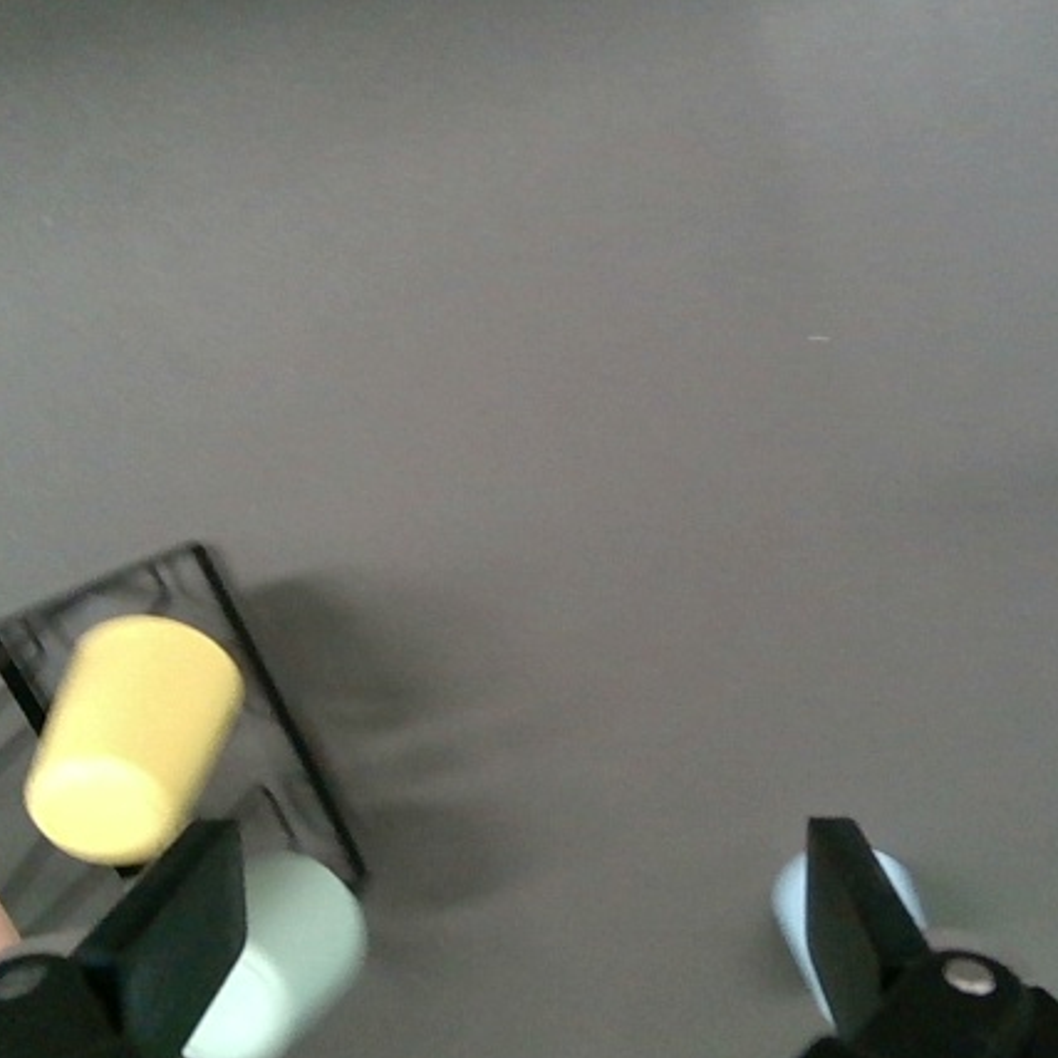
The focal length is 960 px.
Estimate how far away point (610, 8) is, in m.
0.447
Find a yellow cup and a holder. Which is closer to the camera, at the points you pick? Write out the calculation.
Yellow cup: at (135, 739), depth ~ 38.7 cm
Holder: at (266, 687), depth ~ 53.3 cm
Depths: 38.7 < 53.3
Closer to the camera: yellow cup
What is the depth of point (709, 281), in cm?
48.1
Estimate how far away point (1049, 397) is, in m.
0.500
